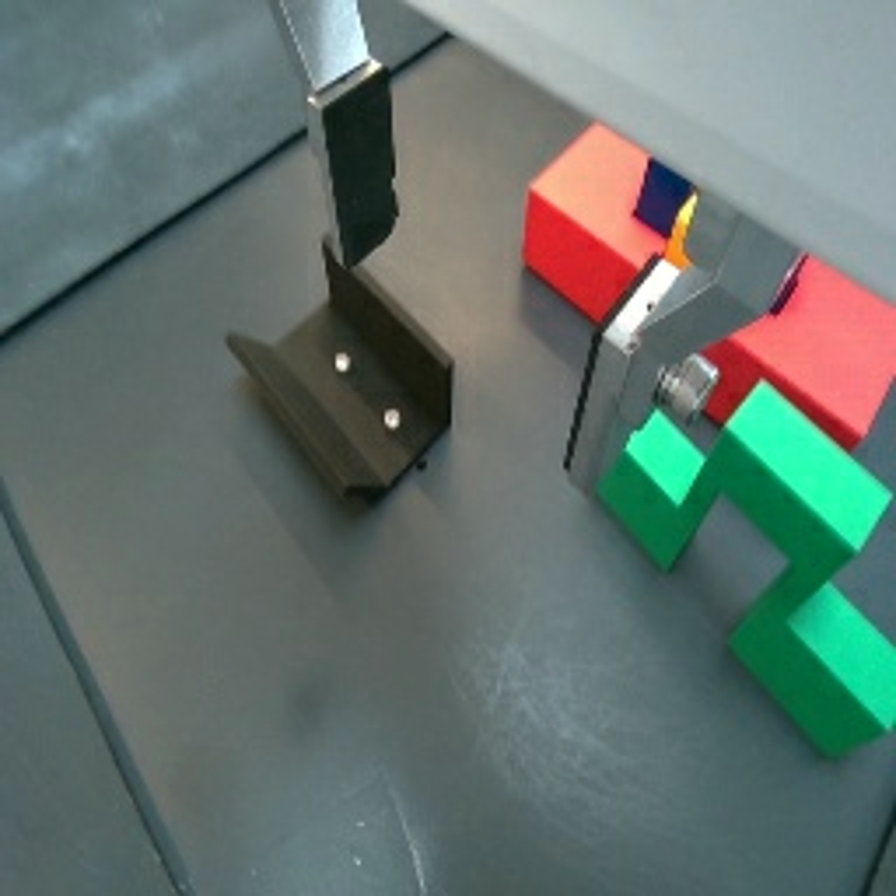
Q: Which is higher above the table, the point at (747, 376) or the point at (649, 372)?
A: The point at (649, 372) is higher.
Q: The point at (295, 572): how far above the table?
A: It's 0.0 inches up.
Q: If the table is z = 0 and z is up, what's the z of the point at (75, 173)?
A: Its height is 1.5 inches.
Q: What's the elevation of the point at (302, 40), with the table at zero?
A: Its height is 8.7 inches.
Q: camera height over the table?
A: It's 11.6 inches up.
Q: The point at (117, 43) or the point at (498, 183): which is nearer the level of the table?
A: The point at (498, 183) is lower.
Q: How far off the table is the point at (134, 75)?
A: Its height is 2.4 inches.
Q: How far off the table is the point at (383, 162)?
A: Its height is 7.6 inches.
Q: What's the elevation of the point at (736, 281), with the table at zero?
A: Its height is 9.1 inches.
